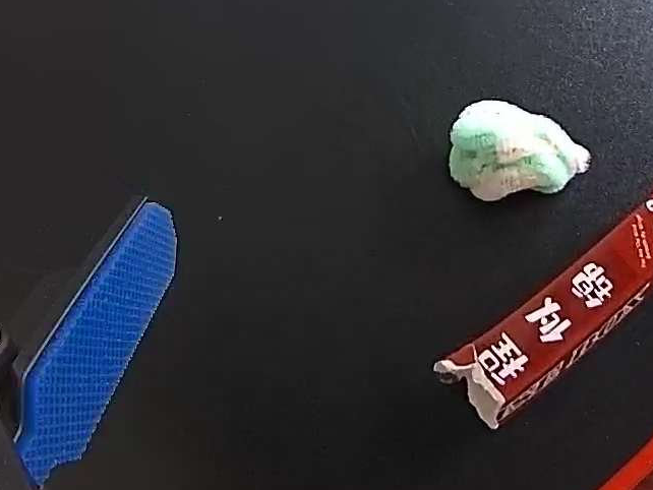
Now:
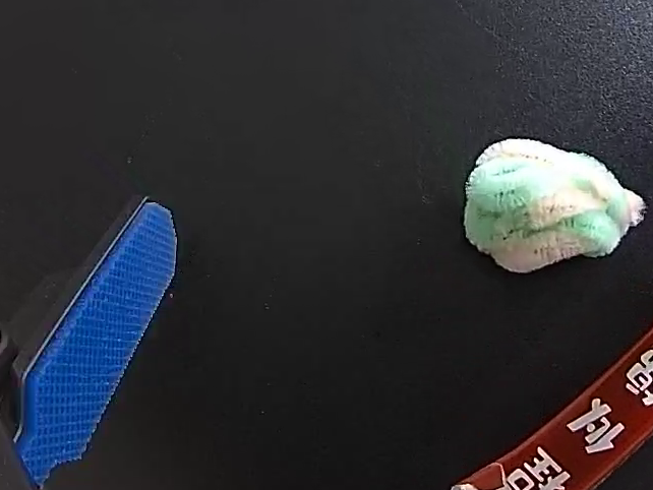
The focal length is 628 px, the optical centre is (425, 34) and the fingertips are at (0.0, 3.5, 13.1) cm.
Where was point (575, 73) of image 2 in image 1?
[538, 56]
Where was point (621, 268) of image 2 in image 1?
[570, 203]
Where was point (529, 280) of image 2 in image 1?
[496, 207]
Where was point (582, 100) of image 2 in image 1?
[543, 77]
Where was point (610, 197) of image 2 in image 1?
[562, 147]
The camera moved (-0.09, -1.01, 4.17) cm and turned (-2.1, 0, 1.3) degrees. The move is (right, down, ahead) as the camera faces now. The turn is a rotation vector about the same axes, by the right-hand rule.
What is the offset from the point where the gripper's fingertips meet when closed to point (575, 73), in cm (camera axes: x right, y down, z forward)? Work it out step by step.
Match in image 1: (538, 56)
Lens distortion: small
With the camera's turn undone = (538, 56) rotated by (2.1, 0, -1.3) degrees = (538, 30)
Shift in y = 30 - 73 = -43 px
Pixels from centre = 30 - 34 = -4 px
Depth = (focal length * move down - pixels from centre * move ahead) / shift = (628 * (-1.01) - (-4) * 4.17) / (-43) = (-634.28 - (-16.68)) / (-43) = -617.6 / (-43) = 14.4 cm
Right of the camera = (x - centre x) * depth / focal length = (575 - 425) * 14.4 / 628 = 3.4 cm
Down from the camera = (y - centre y) * depth / focal length = (73 - 34) * 14.4 / 628 = 0.9 cm
Offset = (right, down, depth) - fingertips = (3.4, 0.9, 14.4) - (0.0, 3.5, 13.1) = (3.4, -2.6, 1.3) cm
Between the fingers? no
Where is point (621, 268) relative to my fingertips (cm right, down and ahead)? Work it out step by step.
Match in image 1: (570, 203)
Lens distortion: too large to triangulate
Estimated depth ≈ 12.4 cm
Right of the camera ≈ 4.2 cm
Down from the camera ≈ 5.1 cm
Offset = (right, down, depth) - fingertips = (4.2, 5.1, 12.4) - (0.0, 3.5, 13.1) = (4.2, 1.6, -0.7) cm
Between the fingers? maybe
